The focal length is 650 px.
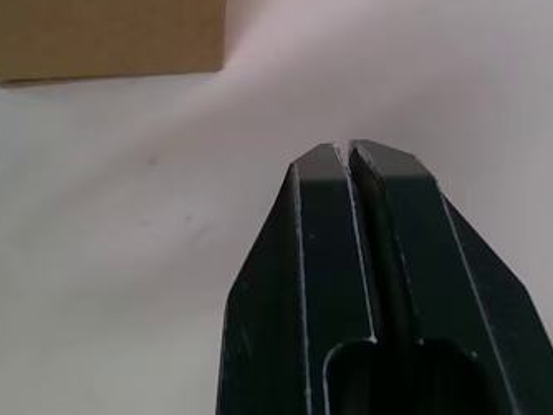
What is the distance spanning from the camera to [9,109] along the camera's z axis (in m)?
0.171

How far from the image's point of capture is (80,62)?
168 millimetres

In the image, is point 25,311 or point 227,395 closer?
point 227,395

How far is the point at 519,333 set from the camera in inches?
2.52

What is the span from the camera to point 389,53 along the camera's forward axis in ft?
0.579

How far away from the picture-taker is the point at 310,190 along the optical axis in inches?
3.03

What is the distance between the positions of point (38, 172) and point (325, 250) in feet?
0.383

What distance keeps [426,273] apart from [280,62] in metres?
0.120

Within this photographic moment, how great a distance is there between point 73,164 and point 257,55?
0.188ft

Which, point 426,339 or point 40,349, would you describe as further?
point 40,349

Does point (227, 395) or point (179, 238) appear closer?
point (227, 395)

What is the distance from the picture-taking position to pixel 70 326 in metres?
0.150

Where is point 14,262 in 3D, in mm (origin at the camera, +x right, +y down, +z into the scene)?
(-63, 13, 156)

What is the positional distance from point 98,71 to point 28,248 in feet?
0.164

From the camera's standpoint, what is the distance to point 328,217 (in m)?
0.073

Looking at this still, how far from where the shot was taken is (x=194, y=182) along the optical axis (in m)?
0.165

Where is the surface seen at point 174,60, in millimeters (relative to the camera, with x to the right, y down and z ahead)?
(-27, -40, 171)

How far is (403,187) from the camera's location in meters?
0.076

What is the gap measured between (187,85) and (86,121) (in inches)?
1.12

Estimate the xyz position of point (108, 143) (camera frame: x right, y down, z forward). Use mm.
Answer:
(-44, -17, 168)
